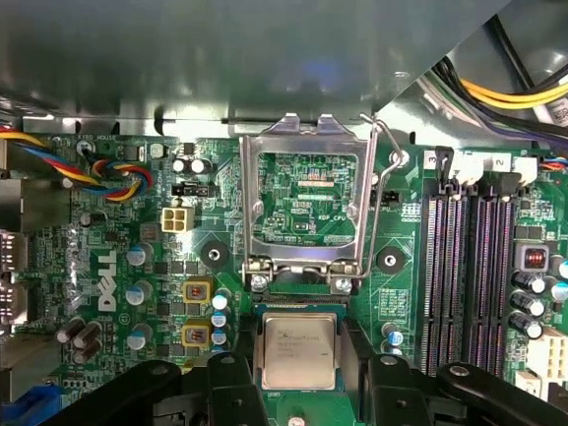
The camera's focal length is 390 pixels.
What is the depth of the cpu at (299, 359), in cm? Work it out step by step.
True span ≈ 3.2 cm
Edge pixels: (299, 313), (299, 390)
Span in the image = 390 − 313 = 77 px
Depth = focal length × true span / span in the image = 390 × 3.2 / 77 = 16.2 cm
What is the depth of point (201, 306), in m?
0.17
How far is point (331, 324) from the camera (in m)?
0.16
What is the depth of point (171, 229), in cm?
15.6
